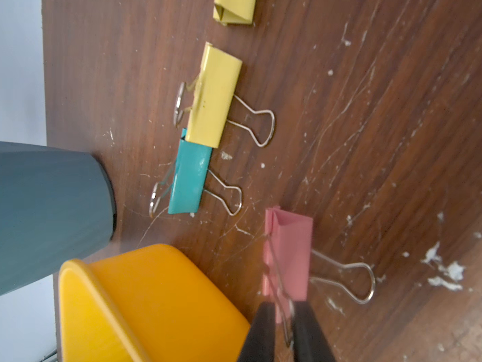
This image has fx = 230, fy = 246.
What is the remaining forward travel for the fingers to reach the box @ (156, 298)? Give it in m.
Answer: 0.031 meters.
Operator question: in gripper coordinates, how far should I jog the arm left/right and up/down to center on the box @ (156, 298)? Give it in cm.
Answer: 7.1 centimeters left / 2.9 centimeters down.
